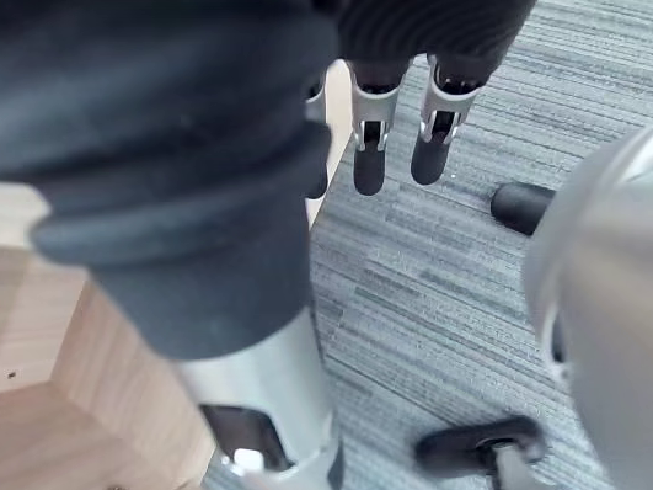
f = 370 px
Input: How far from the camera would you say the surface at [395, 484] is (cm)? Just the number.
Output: 55.4
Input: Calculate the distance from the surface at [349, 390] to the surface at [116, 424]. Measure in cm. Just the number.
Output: 42.8
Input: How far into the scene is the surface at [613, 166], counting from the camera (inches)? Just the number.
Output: 8.1
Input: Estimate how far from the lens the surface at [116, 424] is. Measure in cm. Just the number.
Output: 64.4
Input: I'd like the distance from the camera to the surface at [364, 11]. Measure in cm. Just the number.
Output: 6.3
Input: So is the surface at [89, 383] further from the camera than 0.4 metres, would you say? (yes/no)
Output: yes
